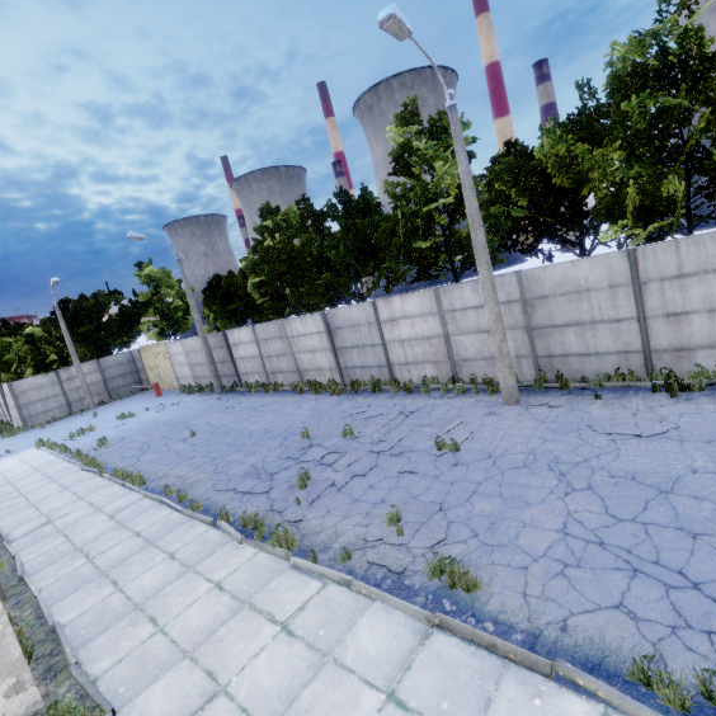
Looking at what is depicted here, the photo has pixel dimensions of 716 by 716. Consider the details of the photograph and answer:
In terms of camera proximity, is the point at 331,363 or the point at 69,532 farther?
the point at 331,363

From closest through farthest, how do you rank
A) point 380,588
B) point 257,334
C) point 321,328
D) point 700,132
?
point 380,588 → point 700,132 → point 321,328 → point 257,334

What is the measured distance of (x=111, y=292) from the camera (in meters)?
37.2

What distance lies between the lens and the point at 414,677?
194 inches

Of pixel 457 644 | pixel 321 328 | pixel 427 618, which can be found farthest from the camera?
pixel 321 328

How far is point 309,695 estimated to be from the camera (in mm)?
5069

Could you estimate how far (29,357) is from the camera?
32345mm

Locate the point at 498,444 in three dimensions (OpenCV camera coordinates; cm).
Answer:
(341, 208, 989)

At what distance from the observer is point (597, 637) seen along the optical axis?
4.78 m

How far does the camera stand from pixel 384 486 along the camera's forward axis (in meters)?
9.37

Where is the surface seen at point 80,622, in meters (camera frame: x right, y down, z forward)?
(-4.91, 4.67, 7.53)

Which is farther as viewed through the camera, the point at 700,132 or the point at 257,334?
the point at 257,334

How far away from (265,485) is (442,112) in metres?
15.8

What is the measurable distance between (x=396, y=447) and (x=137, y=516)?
23.7ft

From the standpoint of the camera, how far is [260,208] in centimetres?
2492

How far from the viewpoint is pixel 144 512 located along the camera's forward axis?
11.4 metres

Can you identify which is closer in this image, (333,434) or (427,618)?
(427,618)

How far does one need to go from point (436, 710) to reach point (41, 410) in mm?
37077

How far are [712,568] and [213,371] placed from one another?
80.0ft

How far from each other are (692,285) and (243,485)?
12.7 m

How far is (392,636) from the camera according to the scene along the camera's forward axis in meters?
5.48

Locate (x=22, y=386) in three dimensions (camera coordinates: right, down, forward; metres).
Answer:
(-25.13, 2.04, 31.06)

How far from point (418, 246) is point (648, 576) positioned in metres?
13.9
